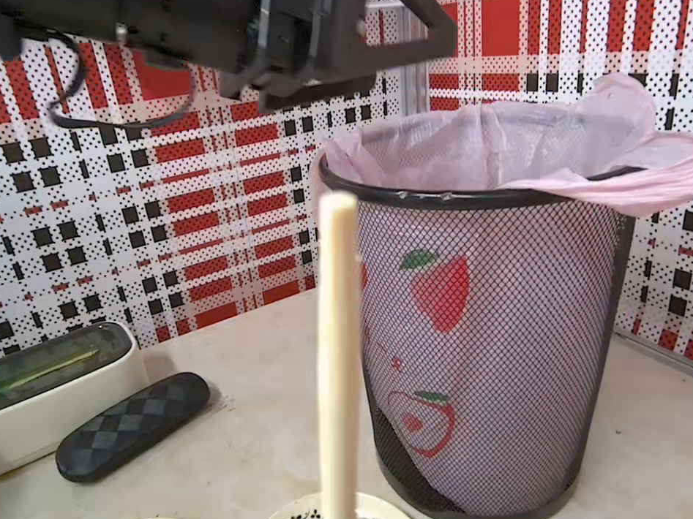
* **depth reading for the chopsticks @ x=338, y=389:** 7.2 centimetres.
* **depth reading for the spot at pixel x=151, y=387:** 54.8 centimetres.
* **depth reading for the spot at pixel x=519, y=498:** 38.1 centimetres.
* **depth reading for the spot at pixel x=435, y=173:** 47.5 centimetres.
* **depth reading for the spot at pixel x=593, y=255:** 31.2 centimetres.
